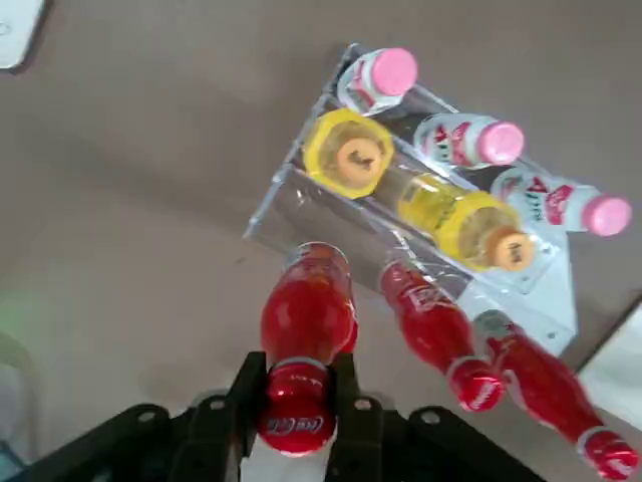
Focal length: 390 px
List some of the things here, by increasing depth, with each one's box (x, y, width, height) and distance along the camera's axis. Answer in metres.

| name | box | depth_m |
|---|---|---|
| yellow bottle | [304, 108, 89, 91] | 0.246 |
| yellow bottle | [373, 168, 162, 103] | 0.303 |
| white bottle with pink cap | [337, 48, 80, 68] | 0.341 |
| white bottle with pink cap | [413, 113, 112, 56] | 0.387 |
| white bottle with pink cap | [491, 168, 141, 68] | 0.427 |
| clear acrylic display rack | [244, 44, 333, 311] | 0.567 |

